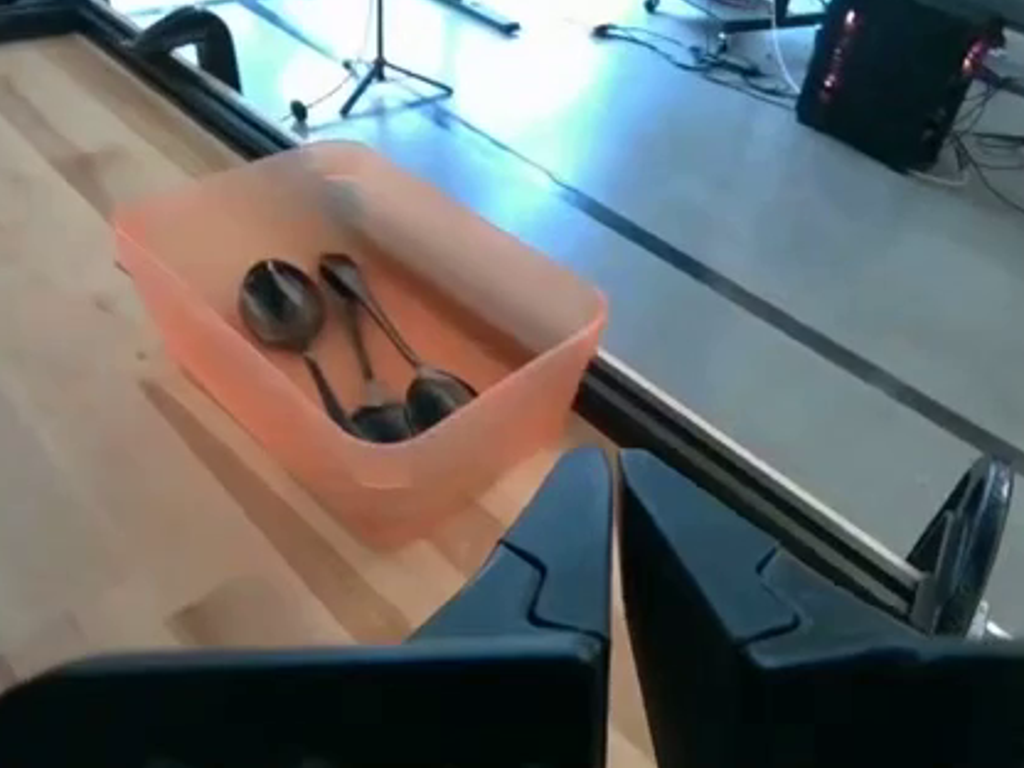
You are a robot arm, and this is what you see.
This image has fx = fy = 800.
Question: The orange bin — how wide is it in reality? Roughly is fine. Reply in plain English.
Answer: Close to 14 cm.

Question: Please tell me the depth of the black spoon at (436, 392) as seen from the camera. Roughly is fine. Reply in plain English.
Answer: Estimated at 35 cm.

